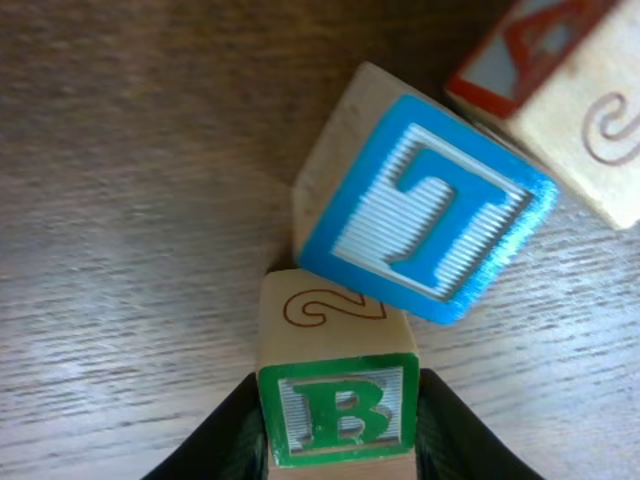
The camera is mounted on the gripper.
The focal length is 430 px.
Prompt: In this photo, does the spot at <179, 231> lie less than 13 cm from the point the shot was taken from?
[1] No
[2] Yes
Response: 2

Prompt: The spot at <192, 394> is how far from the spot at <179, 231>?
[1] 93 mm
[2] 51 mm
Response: 2

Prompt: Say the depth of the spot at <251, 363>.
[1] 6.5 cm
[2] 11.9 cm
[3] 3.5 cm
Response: 2

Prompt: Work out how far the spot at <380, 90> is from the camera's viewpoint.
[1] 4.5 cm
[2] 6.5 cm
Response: 2

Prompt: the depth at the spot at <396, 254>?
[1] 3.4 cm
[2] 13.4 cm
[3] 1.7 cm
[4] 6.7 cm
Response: 4

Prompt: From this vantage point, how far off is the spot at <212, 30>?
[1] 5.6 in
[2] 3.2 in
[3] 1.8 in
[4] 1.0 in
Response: 2

